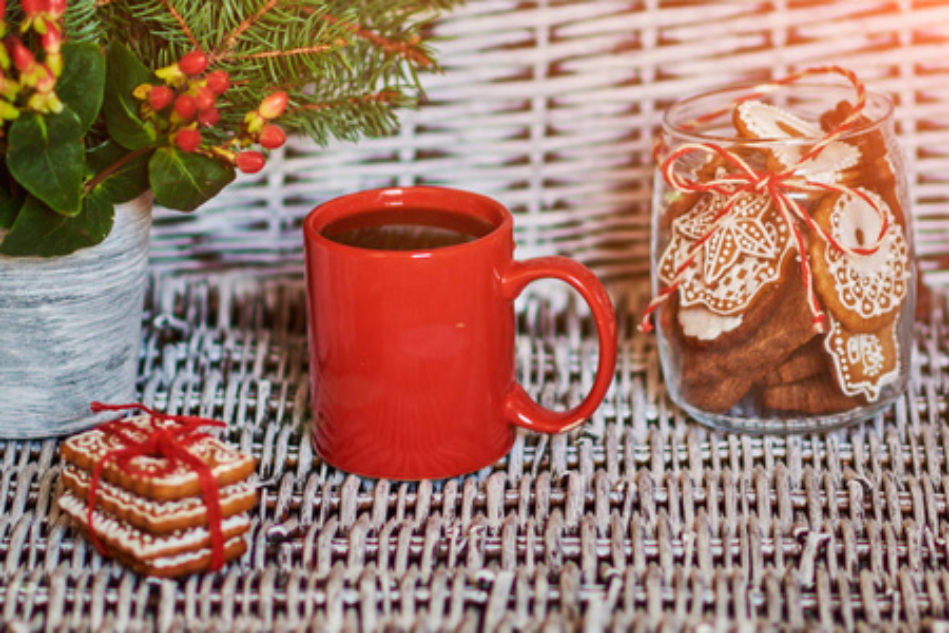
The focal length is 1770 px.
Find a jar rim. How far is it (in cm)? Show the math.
Location: (762, 91)
Edges: (663, 117), (893, 106)
Apparent span = √((893 − 663)² + (117 − 106)²) = 230 px
True span ≈ 10.0 cm
Distance from the camera = focal length × true span / apparent span = 1770 × 10.0 / 230 = 77.0 cm
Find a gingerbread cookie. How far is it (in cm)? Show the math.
Location: (157, 509)
Edges: (66, 486), (249, 509)
Apparent span = √((249 − 66)² + (509 − 486)²) = 184 px
True span ≈ 6.8 cm
Distance from the camera = focal length × true span / apparent span = 1770 × 6.8 / 184 = 65.4 cm
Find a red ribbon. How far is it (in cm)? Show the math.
Location: (768, 188)
Edges: (640, 323), (865, 104)
Apparent span = √((865 − 640)² + (323 − 104)²) = 314 px
True span ≈ 12.7 cm
Distance from the camera = focal length × true span / apparent span = 1770 × 12.7 / 314 = 71.6 cm
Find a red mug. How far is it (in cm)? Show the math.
Location: (427, 332)
Edges: (393, 188), (458, 473)
Apparent span = √((458 − 393)² + (473 − 188)²) = 292 px
True span ≈ 11.8 cm
Distance from the camera = focal length × true span / apparent span = 1770 × 11.8 / 292 = 71.5 cm
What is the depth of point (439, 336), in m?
0.701
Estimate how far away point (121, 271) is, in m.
0.734
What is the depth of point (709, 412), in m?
0.755
